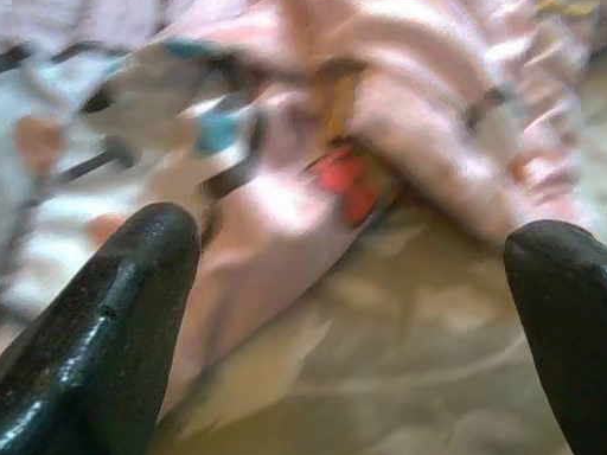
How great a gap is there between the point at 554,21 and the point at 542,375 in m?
0.304

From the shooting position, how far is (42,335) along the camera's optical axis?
62mm

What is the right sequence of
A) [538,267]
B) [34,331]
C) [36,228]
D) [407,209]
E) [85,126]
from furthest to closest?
1. [407,209]
2. [85,126]
3. [36,228]
4. [538,267]
5. [34,331]

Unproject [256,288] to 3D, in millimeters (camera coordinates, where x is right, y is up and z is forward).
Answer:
(-21, -27, 214)

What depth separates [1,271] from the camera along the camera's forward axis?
0.205m

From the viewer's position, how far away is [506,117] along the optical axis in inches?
10.32

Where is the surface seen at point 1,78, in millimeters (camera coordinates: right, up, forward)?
(-152, 75, 241)

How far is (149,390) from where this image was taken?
77 mm

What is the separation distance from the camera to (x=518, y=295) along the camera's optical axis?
98 millimetres

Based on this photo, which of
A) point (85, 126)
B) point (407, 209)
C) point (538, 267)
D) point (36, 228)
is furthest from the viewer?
point (407, 209)

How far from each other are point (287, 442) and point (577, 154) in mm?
263

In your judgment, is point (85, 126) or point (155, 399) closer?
point (155, 399)

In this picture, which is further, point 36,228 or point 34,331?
point 36,228

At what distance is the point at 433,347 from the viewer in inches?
9.31

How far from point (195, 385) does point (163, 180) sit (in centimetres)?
9.6

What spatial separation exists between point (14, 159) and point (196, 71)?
0.099 metres

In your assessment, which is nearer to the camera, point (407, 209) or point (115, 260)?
point (115, 260)

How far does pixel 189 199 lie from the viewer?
0.719ft

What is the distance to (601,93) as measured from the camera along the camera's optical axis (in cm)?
35.9

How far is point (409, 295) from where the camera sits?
248mm

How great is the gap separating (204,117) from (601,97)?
1.010 ft

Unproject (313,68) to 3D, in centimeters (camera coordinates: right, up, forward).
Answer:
(0.5, 9.1, 26.9)

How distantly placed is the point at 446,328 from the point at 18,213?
20.8 centimetres
